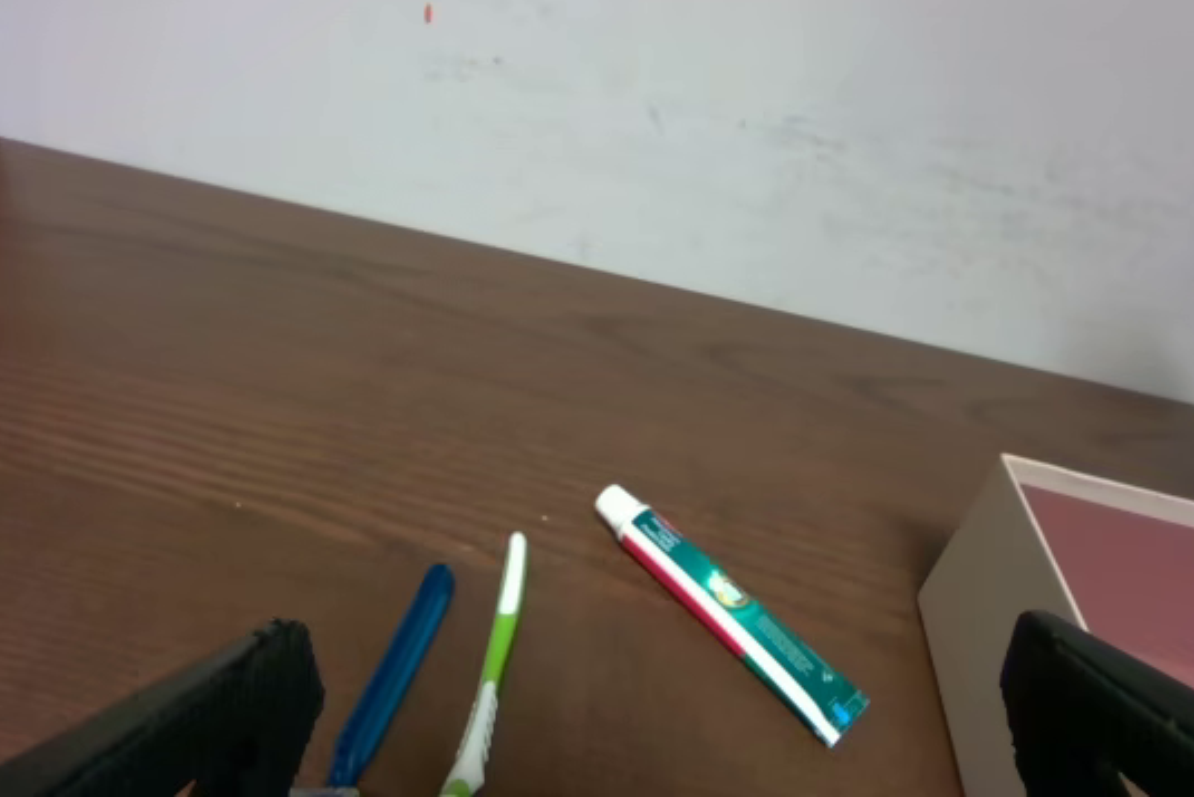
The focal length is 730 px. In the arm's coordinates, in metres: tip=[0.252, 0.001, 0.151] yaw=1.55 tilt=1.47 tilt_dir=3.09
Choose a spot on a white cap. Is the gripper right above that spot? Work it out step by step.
White cap: at (617, 505)
Where the gripper would land: below the image
Offset right in the image ≈ 0.022 m
Offset up in the image ≈ 0.200 m
Image right, in the arm's axes = (cos(yaw), sin(yaw)) = (cos(1.55), sin(1.55)) = (0.021, 1.000)
Image up, in the arm's axes = (-sin(yaw), cos(yaw)) = (-1.000, 0.021)
Move = offset right × image right + offset up × image up = 0.022 × (0.021, 1.000) + 0.200 × (-1.000, 0.021) = (-0.200, 0.026) m
Target = tip + move = (0.252, 0.001) + (-0.200, 0.026) = (0.052, 0.027) m
Length of the move = √((-0.200)² + 0.026²) = 0.202 m
Lined up (within 0.02 m)? 0.202 ≥ 0.02, so no
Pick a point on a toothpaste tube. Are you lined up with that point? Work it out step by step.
Toothpaste tube: at (813, 688)
Where the gripper would land: below the image
Offset right in the image ≈ 0.105 m
Offset up in the image ≈ 0.119 m
Image right, in the arm's axes = (cos(yaw), sin(yaw)) = (cos(1.55), sin(1.55)) = (0.021, 1.000)
Image up, in the arm's axes = (-sin(yaw), cos(yaw)) = (-1.000, 0.021)
Move = offset right × image right + offset up × image up = 0.105 × (0.021, 1.000) + 0.119 × (-1.000, 0.021) = (-0.117, 0.107) m
Target = tip + move = (0.252, 0.001) + (-0.117, 0.107) = (0.135, 0.108) m
Length of the move = √((-0.117)² + 0.107²) = 0.159 m
Lined up (within 0.02 m)? 0.159 ≥ 0.02, so no
